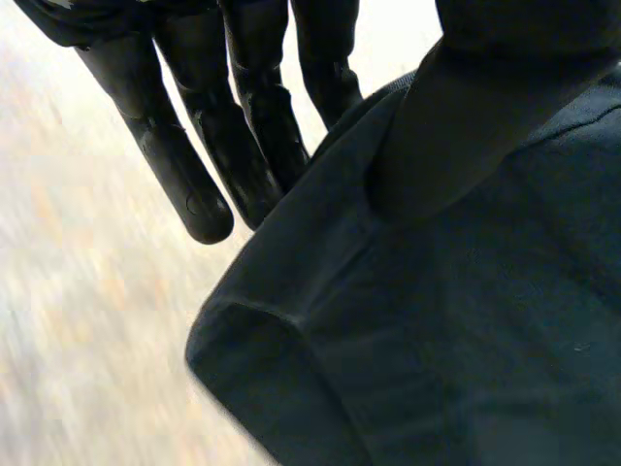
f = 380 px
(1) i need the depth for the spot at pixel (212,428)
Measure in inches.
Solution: 23.8
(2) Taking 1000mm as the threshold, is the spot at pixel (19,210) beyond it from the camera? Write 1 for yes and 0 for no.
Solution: 0
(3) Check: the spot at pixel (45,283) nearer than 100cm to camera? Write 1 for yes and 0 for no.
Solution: 1
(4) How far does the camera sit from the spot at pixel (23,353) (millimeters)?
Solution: 566
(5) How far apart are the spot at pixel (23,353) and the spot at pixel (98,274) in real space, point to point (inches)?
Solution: 6.0
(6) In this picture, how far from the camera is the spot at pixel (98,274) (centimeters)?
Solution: 60.5
